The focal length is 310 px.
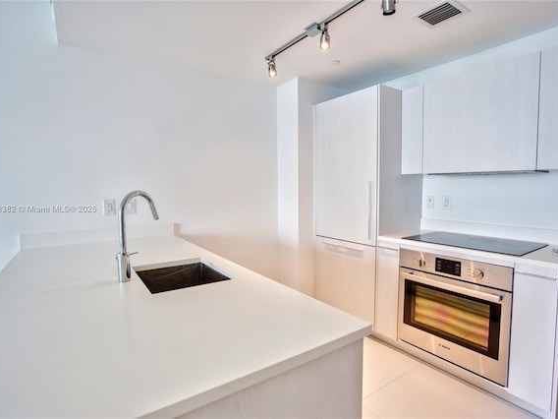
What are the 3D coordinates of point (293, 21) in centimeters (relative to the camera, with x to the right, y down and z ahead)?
(8, -110, 182)

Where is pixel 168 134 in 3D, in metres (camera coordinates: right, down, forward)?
(-0.88, -0.60, 2.52)

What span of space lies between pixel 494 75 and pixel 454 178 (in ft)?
2.67

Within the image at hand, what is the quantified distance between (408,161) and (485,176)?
0.56 m

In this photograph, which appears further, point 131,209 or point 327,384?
point 131,209

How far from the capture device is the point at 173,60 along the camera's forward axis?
2.41 metres

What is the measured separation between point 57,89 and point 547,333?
3215mm

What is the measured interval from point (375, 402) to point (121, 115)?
2.56 metres

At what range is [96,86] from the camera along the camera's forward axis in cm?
223

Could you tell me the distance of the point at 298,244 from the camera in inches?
115

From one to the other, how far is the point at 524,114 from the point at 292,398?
208 centimetres

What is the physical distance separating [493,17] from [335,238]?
1855mm

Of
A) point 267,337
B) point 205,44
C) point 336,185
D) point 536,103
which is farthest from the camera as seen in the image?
point 336,185

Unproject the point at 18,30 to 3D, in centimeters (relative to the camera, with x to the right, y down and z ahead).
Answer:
(-162, -111, 198)

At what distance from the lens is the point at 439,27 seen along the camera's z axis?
1.92 metres

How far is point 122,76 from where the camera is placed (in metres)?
2.32

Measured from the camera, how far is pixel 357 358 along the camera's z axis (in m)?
0.87

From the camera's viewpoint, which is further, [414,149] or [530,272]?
[414,149]

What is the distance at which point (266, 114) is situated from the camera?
9.90 ft

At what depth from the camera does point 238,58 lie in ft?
7.76

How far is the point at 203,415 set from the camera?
62cm

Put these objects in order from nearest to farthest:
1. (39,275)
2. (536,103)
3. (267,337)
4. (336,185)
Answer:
(267,337), (39,275), (536,103), (336,185)

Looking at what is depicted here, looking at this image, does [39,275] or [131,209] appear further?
[131,209]
